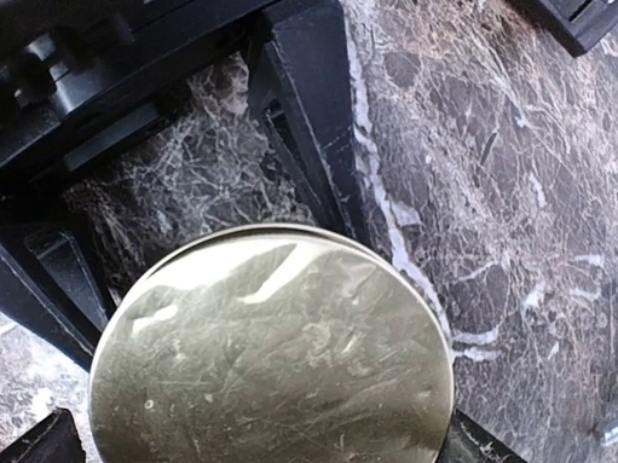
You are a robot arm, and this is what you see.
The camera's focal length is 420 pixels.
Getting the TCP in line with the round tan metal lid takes 0 centimetres right and 3 centimetres up.
